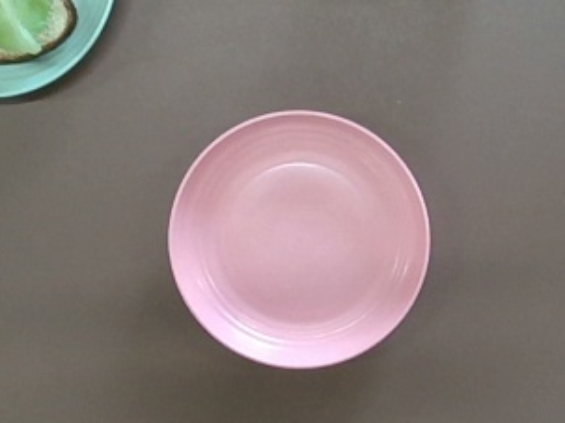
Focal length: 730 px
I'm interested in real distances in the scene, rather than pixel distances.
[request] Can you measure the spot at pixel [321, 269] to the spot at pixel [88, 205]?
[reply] ~7.5 inches
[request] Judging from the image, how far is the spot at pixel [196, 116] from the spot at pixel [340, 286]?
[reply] ~6.8 inches
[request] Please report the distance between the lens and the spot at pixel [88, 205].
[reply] ~22.6 inches
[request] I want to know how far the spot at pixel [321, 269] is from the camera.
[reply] ~22.5 inches
